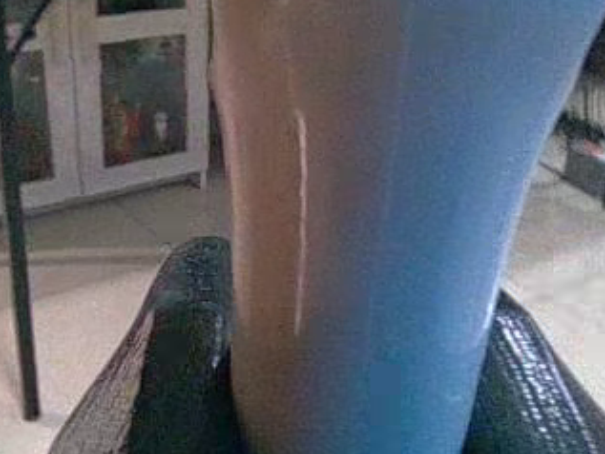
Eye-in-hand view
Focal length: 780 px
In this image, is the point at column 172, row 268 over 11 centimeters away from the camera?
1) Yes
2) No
2
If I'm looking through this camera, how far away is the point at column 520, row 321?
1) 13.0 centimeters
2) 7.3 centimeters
2
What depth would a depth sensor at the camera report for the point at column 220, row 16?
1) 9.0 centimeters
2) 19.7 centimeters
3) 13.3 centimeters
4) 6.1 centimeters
4
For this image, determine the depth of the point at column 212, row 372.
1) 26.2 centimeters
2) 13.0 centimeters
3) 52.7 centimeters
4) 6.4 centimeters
4
